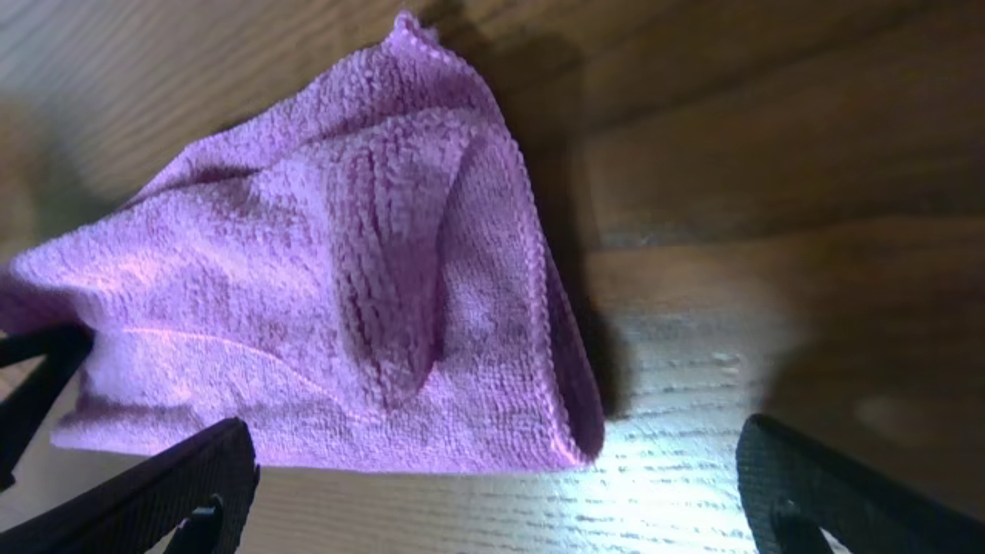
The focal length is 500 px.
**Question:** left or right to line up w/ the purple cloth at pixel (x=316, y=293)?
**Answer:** left

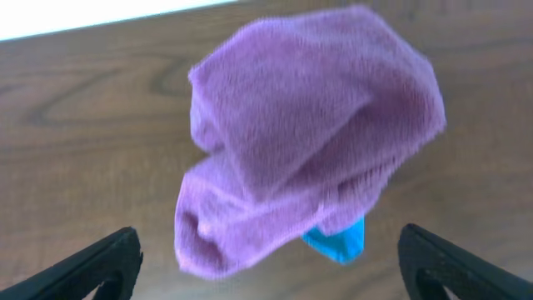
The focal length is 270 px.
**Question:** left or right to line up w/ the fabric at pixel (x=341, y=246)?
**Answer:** right

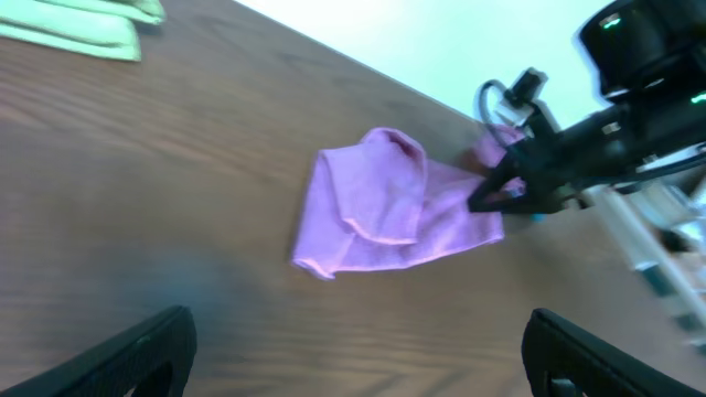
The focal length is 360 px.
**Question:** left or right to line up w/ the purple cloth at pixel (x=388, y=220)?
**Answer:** right

